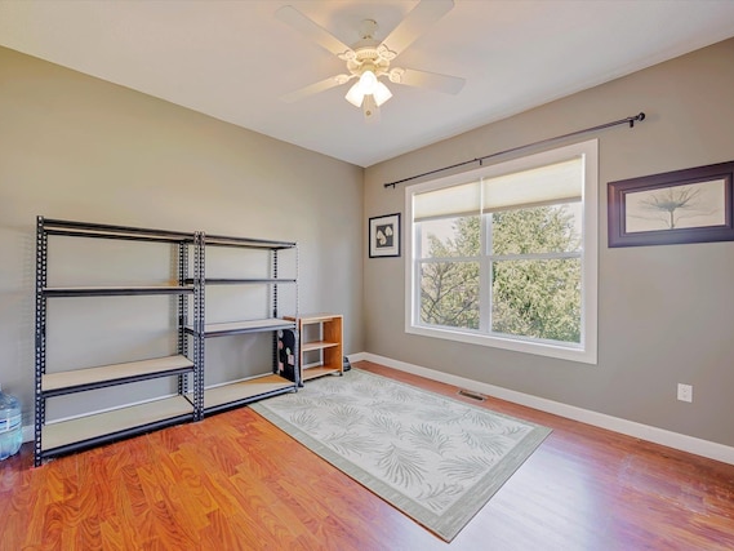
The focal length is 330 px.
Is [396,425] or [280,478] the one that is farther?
[396,425]

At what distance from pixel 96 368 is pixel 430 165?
3.55 m

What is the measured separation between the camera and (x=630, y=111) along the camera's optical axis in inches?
96.1

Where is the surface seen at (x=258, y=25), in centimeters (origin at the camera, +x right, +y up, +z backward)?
(-64, 148, -195)

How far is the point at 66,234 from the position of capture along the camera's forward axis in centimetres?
230

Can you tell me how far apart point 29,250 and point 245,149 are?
1.89 m

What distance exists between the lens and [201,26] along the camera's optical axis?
6.41 ft

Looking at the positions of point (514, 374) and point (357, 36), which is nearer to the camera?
point (357, 36)

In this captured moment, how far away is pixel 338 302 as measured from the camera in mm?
4203

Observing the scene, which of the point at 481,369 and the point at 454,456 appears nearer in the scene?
the point at 454,456

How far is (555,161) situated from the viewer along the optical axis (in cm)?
284

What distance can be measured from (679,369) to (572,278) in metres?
0.89

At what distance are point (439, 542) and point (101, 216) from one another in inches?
118

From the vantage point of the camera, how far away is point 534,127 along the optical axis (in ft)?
9.57

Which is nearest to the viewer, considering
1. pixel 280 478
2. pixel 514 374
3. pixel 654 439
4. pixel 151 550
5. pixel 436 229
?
pixel 151 550

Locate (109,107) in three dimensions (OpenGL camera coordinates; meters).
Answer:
(-1.98, 1.29, -2.51)

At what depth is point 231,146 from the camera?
126 inches

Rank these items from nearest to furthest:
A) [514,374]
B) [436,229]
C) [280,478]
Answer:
[280,478]
[514,374]
[436,229]

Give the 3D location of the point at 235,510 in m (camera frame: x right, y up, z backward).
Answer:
(-0.64, -1.14, -1.60)

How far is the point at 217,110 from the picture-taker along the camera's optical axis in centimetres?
293

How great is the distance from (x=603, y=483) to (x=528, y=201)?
2.14 metres

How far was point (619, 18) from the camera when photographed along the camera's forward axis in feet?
6.35

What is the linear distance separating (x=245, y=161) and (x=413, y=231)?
197 cm
